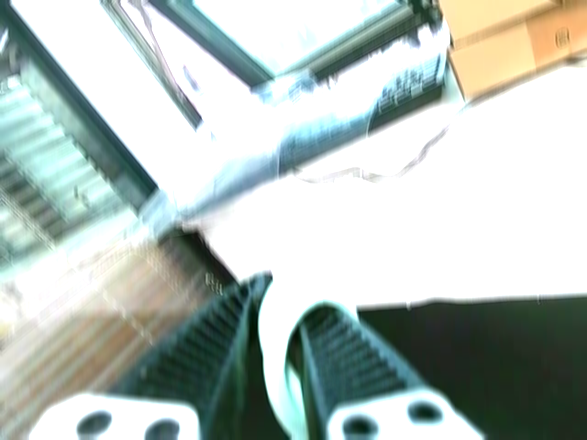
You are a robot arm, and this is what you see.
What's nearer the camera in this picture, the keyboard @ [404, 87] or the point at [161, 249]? The keyboard @ [404, 87].
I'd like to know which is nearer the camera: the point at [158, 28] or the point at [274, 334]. The point at [274, 334].
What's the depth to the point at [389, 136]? 16.7 inches.
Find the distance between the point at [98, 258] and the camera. 25.3 inches.
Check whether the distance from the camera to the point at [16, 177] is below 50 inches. Yes.
